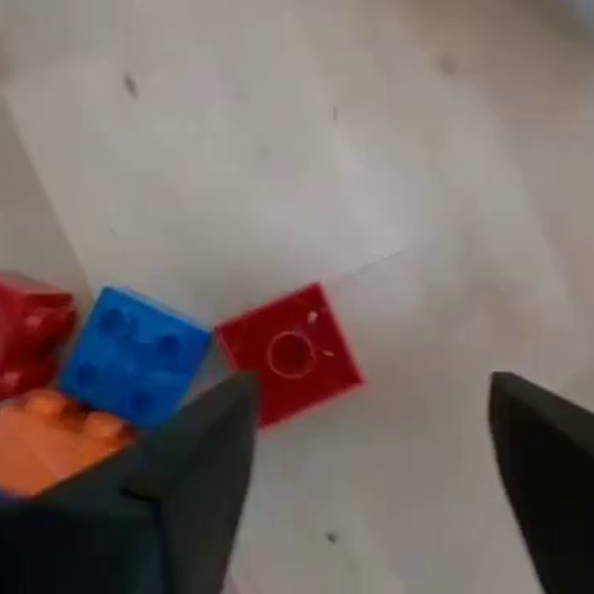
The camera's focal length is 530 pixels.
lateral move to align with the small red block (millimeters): 19 left
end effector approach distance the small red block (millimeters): 40
